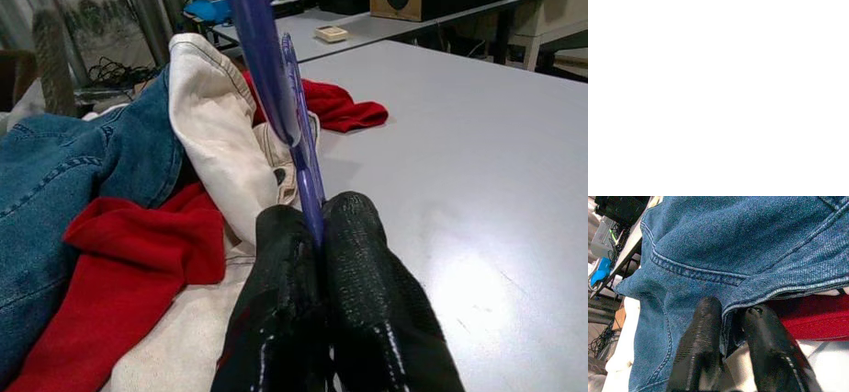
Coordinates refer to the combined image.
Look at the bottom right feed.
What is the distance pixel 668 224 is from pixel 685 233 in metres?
0.044

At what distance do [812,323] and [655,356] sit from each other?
161 millimetres

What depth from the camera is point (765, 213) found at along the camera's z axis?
0.085 meters

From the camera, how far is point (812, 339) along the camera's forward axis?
0.332ft

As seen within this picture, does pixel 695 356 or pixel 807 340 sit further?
pixel 807 340

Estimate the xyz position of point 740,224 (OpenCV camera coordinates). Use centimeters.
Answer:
(1.1, -3.9, 9.3)

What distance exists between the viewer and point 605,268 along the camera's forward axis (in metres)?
1.142

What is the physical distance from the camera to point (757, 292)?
0.082m

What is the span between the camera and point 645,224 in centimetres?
28.3

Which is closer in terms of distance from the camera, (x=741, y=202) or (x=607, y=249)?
(x=741, y=202)

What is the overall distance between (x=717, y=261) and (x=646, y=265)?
0.069 metres

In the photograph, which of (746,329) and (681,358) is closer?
(681,358)

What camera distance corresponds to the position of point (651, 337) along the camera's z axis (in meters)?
0.212

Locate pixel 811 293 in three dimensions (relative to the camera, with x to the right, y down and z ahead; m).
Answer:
(0.042, -0.001, 0.076)

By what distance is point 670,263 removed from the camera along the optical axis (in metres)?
0.121

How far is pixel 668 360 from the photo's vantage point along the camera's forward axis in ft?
0.538
